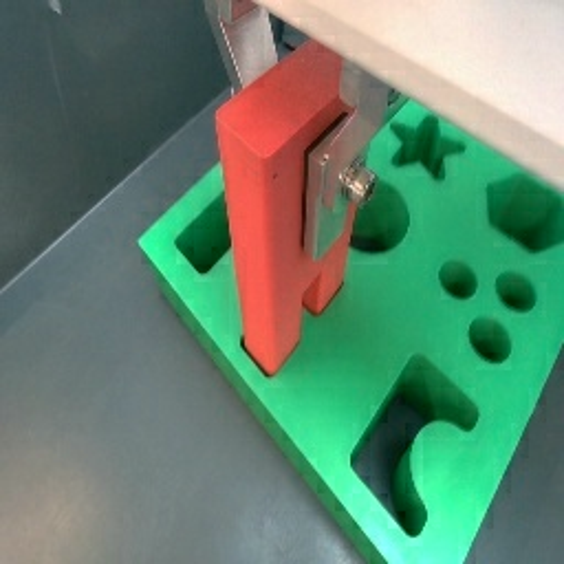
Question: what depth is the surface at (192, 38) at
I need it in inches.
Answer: 13.6 in.

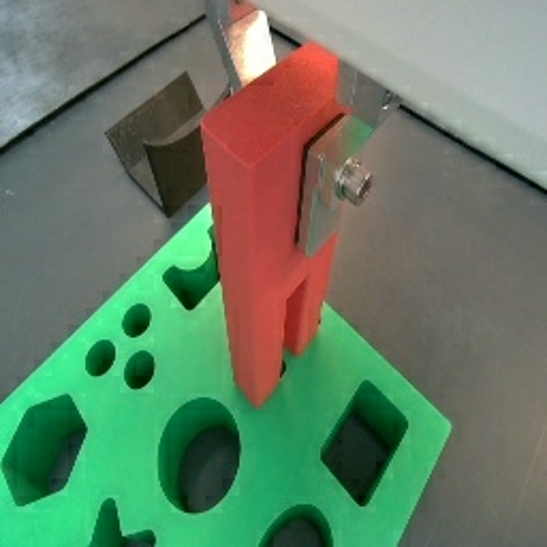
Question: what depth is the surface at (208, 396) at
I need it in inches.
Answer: 8.9 in.

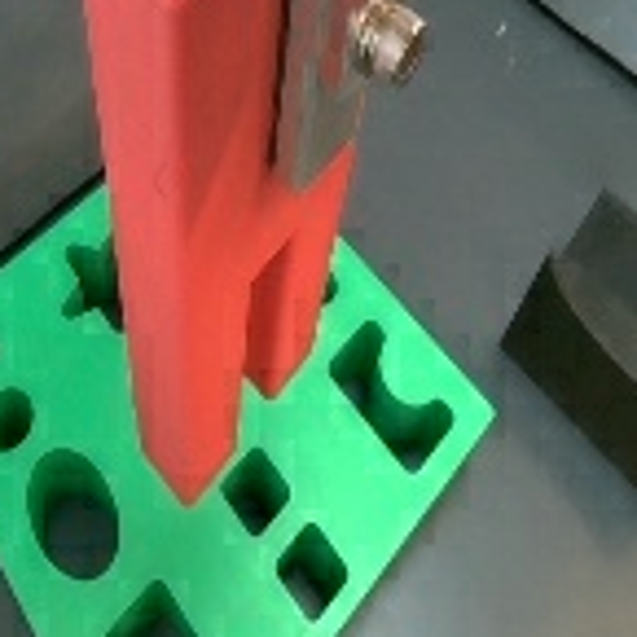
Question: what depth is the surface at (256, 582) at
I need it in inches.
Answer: 13.1 in.

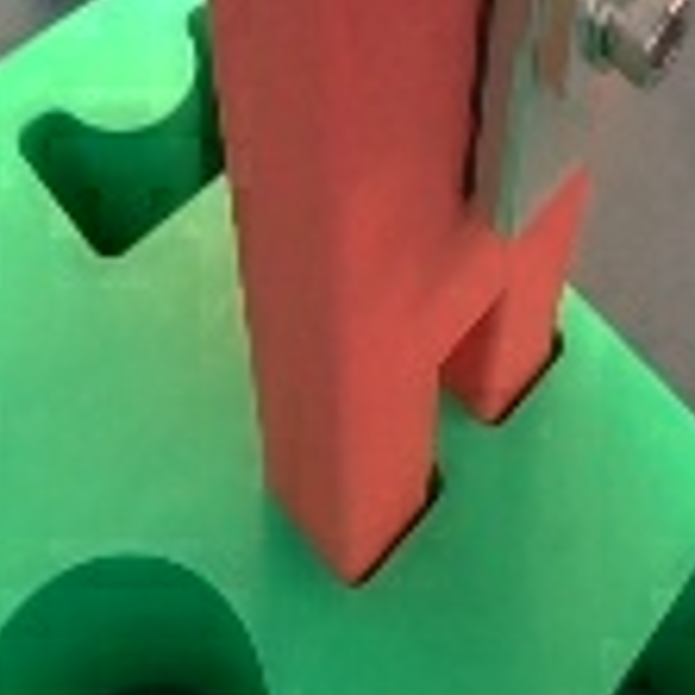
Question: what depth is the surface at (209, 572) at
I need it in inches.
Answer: 7.2 in.

